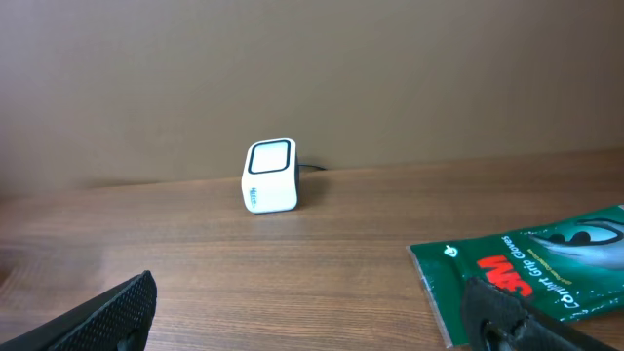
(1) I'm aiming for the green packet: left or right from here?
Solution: right
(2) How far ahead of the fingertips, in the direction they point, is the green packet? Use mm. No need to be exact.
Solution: 173 millimetres
